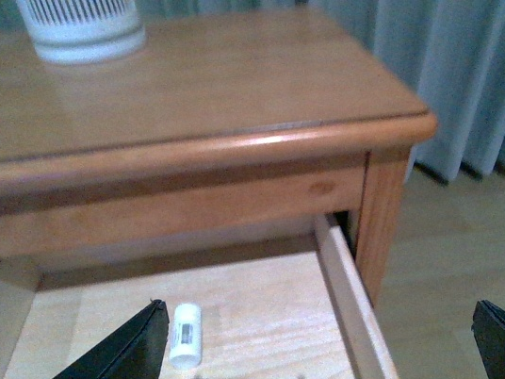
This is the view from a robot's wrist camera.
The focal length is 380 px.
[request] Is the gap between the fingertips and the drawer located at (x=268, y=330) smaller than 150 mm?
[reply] Nope.
